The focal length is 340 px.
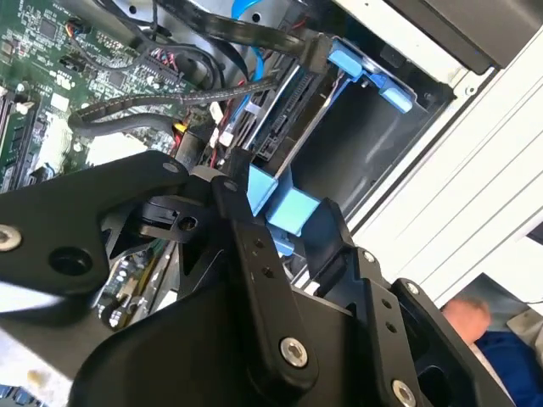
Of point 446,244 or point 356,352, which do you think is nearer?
point 356,352

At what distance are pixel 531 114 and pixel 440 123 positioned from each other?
236 millimetres

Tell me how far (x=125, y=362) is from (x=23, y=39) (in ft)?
1.047

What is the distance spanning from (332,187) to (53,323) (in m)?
0.190

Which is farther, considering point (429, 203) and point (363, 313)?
point (429, 203)

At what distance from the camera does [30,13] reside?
26.2 centimetres

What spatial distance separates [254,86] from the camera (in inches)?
7.21

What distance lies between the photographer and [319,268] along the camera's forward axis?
132 mm

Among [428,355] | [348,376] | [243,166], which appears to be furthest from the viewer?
[243,166]

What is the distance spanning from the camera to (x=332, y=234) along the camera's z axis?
0.137m

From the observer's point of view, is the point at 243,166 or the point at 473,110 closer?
the point at 243,166

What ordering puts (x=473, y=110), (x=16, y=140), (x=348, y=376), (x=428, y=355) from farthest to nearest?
(x=473, y=110) → (x=16, y=140) → (x=428, y=355) → (x=348, y=376)

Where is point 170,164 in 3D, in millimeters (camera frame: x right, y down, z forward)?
(-32, -12, 108)

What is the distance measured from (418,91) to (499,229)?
0.305 metres

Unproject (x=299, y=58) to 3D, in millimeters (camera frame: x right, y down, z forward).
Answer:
(12, -58, 135)

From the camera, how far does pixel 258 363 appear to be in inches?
2.46

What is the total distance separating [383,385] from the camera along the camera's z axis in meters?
0.068

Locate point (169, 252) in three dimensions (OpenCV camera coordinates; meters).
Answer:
(-0.092, 0.046, 0.305)

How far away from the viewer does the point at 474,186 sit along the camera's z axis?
1.171 ft

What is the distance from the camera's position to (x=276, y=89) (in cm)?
18.6

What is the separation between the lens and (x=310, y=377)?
0.062 metres

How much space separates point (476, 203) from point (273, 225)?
0.278m
